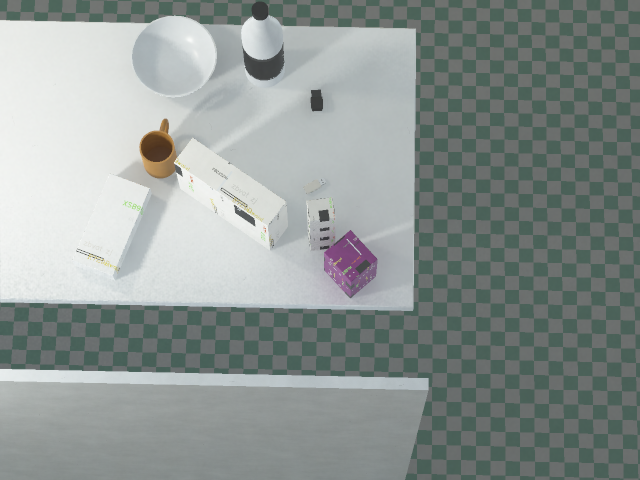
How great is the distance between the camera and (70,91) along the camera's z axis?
3756 mm

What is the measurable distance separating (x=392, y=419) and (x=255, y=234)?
0.440 metres

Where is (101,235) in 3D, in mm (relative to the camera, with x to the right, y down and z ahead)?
(-405, -8, 3640)

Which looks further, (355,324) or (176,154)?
(355,324)

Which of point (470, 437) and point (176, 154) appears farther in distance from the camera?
point (470, 437)

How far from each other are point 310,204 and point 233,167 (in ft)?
0.542

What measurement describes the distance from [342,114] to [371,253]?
337 mm

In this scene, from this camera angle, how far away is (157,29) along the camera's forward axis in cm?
375.5

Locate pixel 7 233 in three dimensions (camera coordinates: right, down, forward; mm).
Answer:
(-586, -12, 3680)

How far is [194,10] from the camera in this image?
466.5 cm

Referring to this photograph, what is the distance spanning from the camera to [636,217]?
14.845 ft

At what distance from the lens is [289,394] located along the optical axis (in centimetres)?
327.6

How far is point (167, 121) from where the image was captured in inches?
144.45

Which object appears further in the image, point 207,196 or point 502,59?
point 502,59

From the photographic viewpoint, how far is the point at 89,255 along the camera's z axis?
11.908 feet

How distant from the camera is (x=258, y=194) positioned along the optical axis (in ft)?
11.574

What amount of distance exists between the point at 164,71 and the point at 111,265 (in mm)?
405

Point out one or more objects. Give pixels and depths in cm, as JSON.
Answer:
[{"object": "bowl", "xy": [173, 56], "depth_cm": 377.1}]
